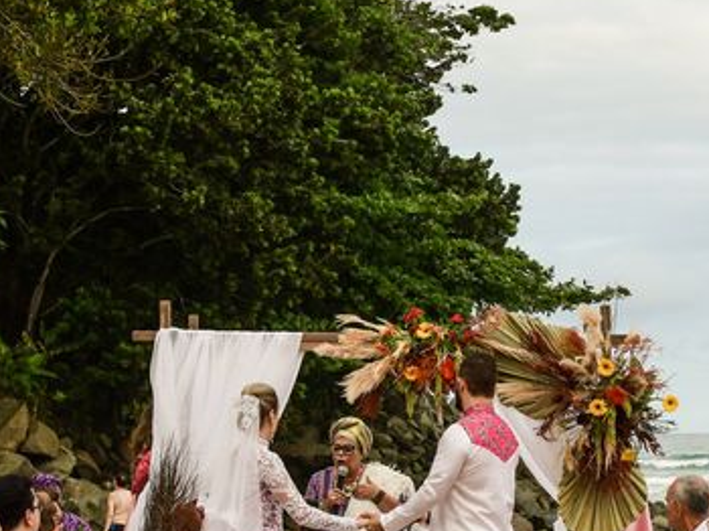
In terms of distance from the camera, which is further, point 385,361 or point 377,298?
point 377,298

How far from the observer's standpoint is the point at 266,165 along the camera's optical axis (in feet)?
102

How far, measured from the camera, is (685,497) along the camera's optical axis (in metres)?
9.57

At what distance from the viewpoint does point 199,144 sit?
30889 mm

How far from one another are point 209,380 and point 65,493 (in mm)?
17657

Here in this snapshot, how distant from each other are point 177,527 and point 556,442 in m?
2.24

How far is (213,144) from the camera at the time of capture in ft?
101

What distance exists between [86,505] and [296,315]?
15.2 feet

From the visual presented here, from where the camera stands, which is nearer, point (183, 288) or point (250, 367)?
point (250, 367)

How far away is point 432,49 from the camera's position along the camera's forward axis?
1474 inches

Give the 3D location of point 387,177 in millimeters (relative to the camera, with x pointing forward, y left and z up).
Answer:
(33908, -582, 1536)

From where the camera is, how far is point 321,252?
31818 millimetres

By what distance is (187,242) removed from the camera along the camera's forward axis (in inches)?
1240

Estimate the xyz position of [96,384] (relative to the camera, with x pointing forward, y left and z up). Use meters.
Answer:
(32.73, 4.38, -2.01)

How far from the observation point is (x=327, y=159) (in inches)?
1276

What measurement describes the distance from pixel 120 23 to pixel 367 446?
15.0m

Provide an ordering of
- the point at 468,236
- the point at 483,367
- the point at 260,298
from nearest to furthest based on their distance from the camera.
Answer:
1. the point at 483,367
2. the point at 260,298
3. the point at 468,236

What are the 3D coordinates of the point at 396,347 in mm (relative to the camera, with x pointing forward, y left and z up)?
(11453, -245, -485)

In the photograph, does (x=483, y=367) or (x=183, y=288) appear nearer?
(x=483, y=367)

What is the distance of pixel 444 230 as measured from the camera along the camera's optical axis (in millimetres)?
34184

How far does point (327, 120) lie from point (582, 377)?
22575 millimetres

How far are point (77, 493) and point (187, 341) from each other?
58.5ft

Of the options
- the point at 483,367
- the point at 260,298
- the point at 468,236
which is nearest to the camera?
the point at 483,367
